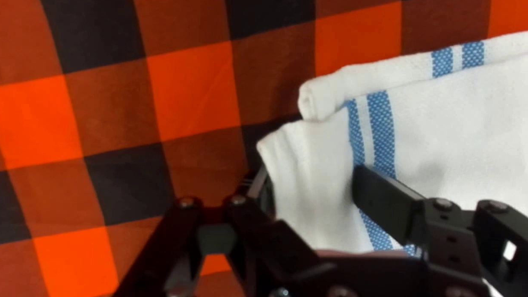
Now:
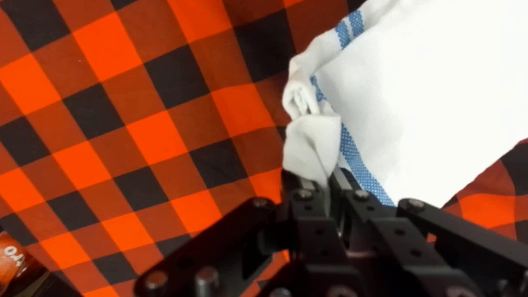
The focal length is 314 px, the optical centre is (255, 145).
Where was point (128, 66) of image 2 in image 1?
out of view
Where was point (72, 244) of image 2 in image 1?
out of view
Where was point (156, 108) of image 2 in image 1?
out of view
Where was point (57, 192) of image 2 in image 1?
out of view
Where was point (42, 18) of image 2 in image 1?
out of view
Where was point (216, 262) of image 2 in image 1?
on the gripper
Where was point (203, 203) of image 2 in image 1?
out of view
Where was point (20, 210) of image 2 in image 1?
out of view
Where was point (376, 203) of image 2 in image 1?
on the gripper
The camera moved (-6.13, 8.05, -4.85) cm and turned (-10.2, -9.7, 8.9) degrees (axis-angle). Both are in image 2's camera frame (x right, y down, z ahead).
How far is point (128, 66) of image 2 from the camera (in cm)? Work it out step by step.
Same point in image 1: out of view, so can't triangulate
Estimated depth ≈ 24.4 cm
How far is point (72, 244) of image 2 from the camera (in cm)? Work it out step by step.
Same point in image 1: out of view, so can't triangulate
Estimated depth ≈ 33.7 cm
